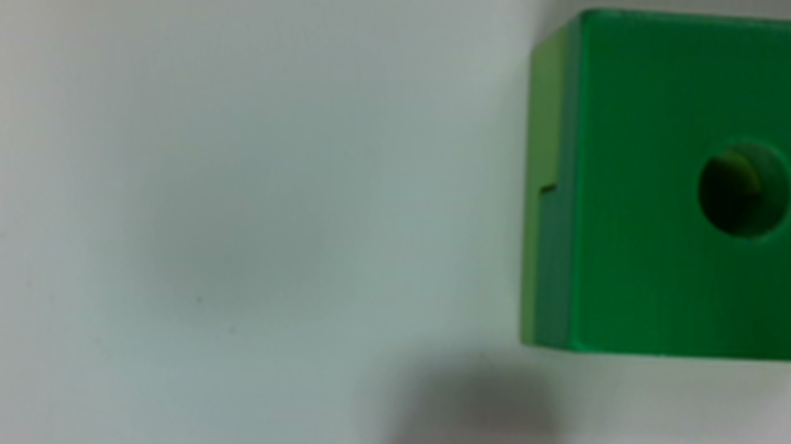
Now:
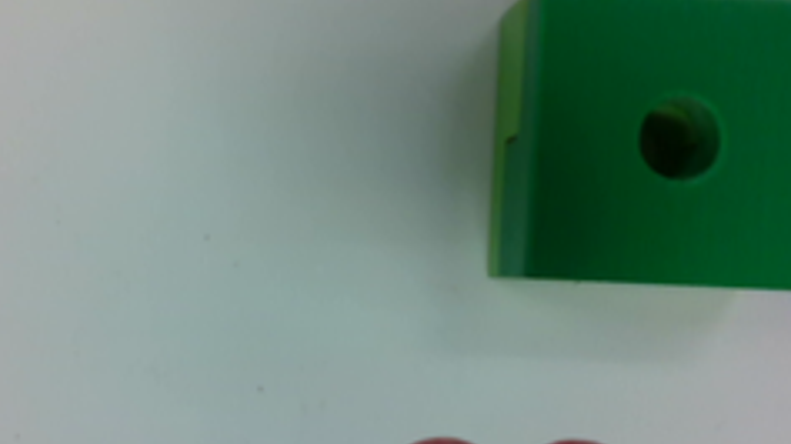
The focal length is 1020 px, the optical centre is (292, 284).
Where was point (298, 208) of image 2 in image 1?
[304, 269]
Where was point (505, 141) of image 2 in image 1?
[540, 191]
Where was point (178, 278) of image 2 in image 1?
[168, 350]
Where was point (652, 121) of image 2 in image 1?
[711, 170]
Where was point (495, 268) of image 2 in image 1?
[530, 336]
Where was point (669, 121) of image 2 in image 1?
[727, 168]
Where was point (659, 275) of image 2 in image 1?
[724, 347]
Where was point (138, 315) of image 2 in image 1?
[122, 393]
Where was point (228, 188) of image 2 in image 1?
[224, 247]
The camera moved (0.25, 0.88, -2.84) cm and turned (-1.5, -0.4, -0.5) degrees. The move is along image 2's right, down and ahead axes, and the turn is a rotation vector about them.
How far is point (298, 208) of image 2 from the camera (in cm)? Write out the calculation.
In image 1: (304, 269)
Lens distortion: small
Without the rotation = (304, 269) rotated by (1.5, 0.4, 0.5) degrees = (311, 242)
Parallax in y = 242 - 208 = 34 px
Pixels from centre = 242 - 284 = -42 px
Depth = (focal length × move down - pixels from centre × move ahead) / parallax = (1020 × 0.88 - (-42) × (-2.84)) / 34 = (897.6 - 119.28) / 34 = 778.32 / 34 = 22.9 cm
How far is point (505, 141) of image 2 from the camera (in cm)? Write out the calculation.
In image 1: (540, 191)
Lens distortion: small
Without the rotation = (540, 191) rotated by (1.5, 0.4, 0.5) degrees = (549, 166)
Parallax in x = 549 - 505 = 44 px
Pixels from centre = 549 - 292 = 257 px
Depth = (focal length × move right - pixels from centre × move ahead) / parallax = (1020 × 0.25 - 257 × (-2.84)) / 44 = (255 - (-729.88)) / 44 = 984.88 / 44 = 22.4 cm
